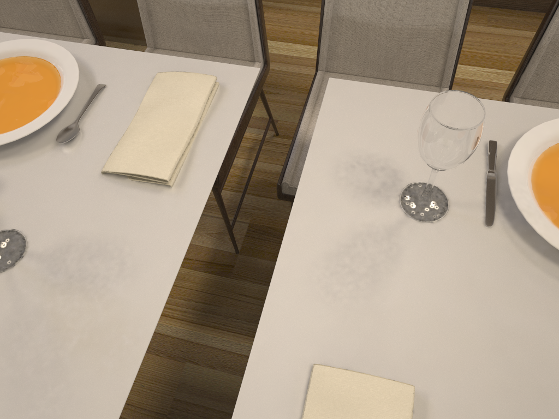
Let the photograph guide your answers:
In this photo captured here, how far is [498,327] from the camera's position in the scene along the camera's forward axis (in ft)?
2.32

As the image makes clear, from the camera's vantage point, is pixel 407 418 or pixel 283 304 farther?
pixel 283 304

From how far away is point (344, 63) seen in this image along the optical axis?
4.70ft

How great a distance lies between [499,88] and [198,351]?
158cm

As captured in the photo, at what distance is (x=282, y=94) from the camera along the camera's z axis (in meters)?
2.06

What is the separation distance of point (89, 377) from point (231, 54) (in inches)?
42.5

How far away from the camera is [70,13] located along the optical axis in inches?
61.3

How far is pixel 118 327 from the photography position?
0.74m

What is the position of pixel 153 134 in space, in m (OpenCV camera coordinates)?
(-0.24, -0.11, 0.94)

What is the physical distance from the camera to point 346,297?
75 cm

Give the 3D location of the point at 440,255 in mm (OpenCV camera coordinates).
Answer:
(259, 106, 779)

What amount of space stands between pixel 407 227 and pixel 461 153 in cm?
19

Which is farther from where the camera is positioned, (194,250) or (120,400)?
(194,250)

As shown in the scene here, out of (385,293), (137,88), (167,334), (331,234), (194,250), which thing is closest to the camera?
(385,293)

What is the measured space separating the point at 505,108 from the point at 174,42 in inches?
40.2

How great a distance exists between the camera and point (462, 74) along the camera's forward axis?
2.08 meters

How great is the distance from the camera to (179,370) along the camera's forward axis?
4.72 feet

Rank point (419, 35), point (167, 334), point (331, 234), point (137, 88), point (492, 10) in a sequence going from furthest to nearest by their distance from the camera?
point (492, 10) → point (167, 334) → point (419, 35) → point (137, 88) → point (331, 234)

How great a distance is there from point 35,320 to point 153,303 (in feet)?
0.60

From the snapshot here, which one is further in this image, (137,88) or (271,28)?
(271,28)

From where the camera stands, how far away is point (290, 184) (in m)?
1.22

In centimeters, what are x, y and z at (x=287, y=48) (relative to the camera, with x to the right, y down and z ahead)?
(4, -65, 223)

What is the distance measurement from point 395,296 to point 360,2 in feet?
2.77
